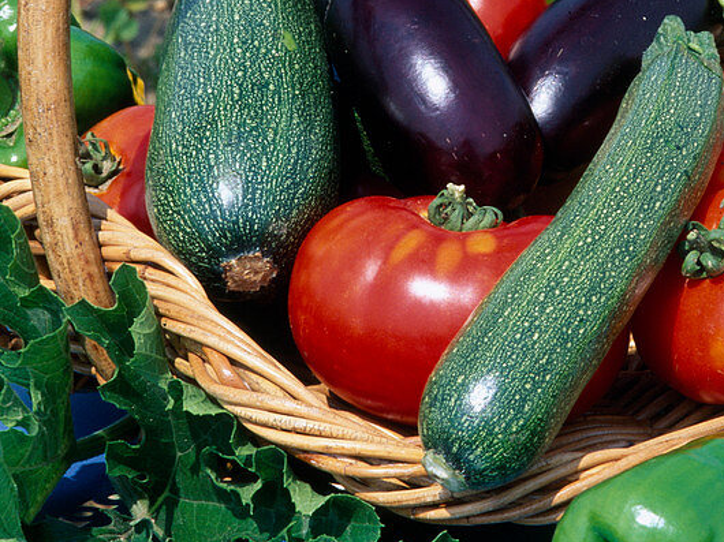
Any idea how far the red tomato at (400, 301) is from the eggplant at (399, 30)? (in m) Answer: Around 0.103m.
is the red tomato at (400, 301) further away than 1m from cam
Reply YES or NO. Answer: NO
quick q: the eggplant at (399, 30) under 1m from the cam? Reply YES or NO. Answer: YES
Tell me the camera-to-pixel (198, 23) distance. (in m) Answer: 0.733m or so.
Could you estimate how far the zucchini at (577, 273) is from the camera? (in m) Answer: The depth is 0.649m.
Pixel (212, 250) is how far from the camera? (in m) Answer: Its depth is about 0.699m.
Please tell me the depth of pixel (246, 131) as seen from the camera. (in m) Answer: Depth: 0.710m.
